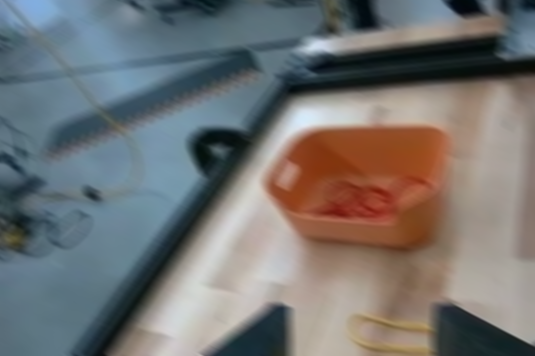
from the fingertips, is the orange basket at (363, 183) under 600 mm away Yes
